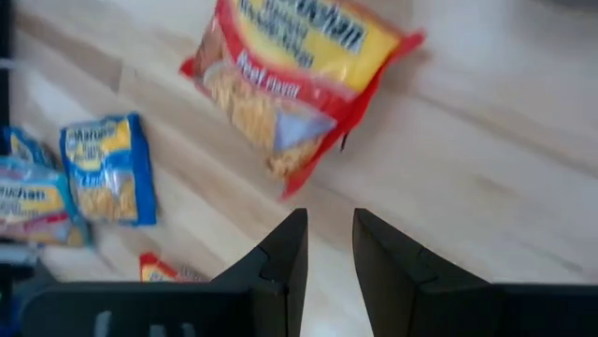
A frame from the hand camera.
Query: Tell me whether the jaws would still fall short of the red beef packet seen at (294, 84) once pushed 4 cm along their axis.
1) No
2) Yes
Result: 2
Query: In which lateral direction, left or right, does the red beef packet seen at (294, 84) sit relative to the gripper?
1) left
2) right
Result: 1
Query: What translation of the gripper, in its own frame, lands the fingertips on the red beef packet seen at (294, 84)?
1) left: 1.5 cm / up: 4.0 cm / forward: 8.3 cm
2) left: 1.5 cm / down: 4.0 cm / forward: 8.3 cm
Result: 1
